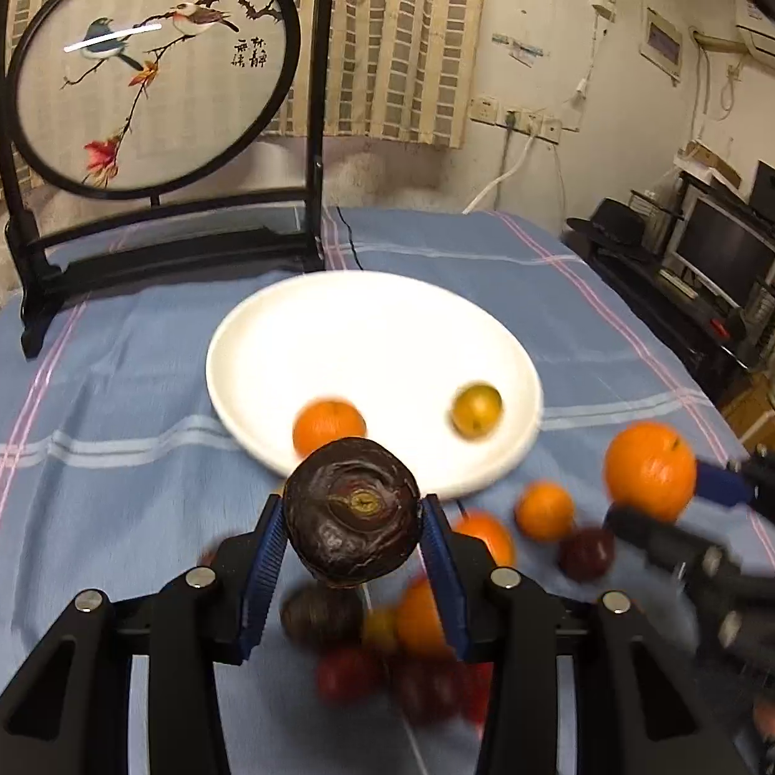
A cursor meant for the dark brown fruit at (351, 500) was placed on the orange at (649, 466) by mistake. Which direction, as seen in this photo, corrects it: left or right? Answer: Left.
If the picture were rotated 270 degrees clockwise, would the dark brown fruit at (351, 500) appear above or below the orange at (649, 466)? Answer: Below.
